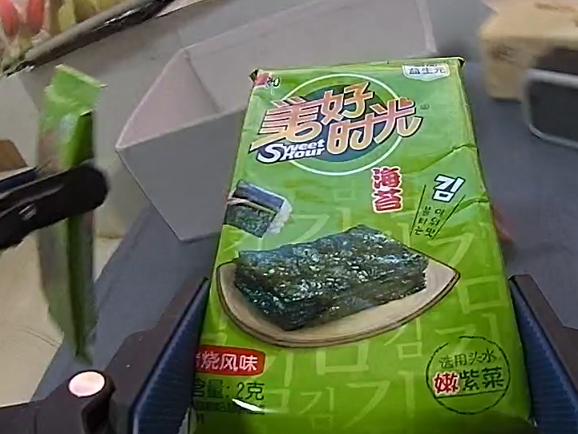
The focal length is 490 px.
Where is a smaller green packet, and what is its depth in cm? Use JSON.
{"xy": [361, 351], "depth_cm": 9.5}
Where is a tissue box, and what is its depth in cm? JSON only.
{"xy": [516, 36], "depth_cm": 42.0}
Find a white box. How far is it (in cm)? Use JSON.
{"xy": [178, 141], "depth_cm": 39.2}
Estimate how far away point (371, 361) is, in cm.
9.4
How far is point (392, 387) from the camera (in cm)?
8.9
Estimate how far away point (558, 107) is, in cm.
37.9
